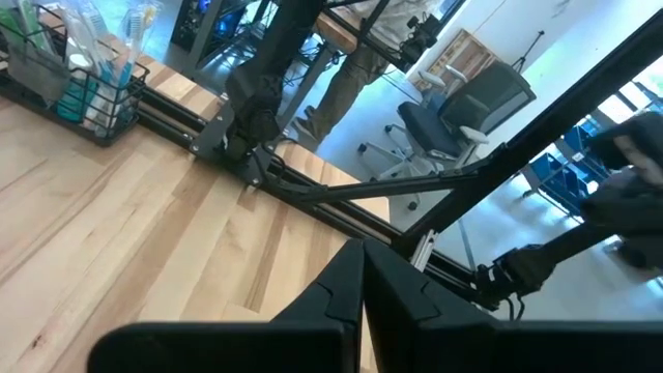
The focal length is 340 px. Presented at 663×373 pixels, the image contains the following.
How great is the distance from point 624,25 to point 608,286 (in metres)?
2.817

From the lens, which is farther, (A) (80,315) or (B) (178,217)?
(B) (178,217)

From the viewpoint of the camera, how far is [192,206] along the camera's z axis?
1.577 ft

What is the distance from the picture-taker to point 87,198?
0.403 m

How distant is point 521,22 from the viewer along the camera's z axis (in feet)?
12.645

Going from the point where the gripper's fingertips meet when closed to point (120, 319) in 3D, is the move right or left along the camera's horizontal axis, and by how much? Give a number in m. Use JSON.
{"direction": "left", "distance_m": 0.229}

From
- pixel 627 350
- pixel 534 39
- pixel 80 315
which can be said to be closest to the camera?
pixel 627 350

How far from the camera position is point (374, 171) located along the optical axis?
2.662 meters

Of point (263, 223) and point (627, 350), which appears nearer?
point (627, 350)

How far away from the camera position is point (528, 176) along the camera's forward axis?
14.734 feet

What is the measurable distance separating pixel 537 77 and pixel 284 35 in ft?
14.229

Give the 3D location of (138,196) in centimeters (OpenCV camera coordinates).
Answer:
(-26.0, 0.9, 44.3)

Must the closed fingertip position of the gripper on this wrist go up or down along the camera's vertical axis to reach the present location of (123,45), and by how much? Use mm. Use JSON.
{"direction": "up", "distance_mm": 184}

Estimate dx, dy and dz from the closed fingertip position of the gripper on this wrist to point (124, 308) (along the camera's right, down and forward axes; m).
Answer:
(-0.230, 0.106, 0.240)

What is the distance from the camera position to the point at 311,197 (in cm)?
59.1

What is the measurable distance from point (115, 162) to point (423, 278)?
50.2 cm

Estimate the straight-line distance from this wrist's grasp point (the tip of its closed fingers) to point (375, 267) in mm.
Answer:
25

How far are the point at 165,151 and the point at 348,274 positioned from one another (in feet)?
1.705

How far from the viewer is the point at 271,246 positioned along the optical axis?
0.516 m

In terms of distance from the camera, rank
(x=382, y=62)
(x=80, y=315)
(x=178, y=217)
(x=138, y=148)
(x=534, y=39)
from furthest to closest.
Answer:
(x=534, y=39)
(x=382, y=62)
(x=138, y=148)
(x=178, y=217)
(x=80, y=315)

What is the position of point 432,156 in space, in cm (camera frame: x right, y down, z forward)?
(67.5, -22.4, 228.8)

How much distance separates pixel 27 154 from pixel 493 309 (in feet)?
2.779

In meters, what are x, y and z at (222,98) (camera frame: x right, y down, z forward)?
(-0.227, -0.185, 0.683)

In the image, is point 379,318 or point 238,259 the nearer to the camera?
point 379,318

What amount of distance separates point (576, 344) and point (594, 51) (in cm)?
461.2

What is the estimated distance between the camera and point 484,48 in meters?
4.106

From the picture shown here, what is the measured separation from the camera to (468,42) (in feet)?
13.543
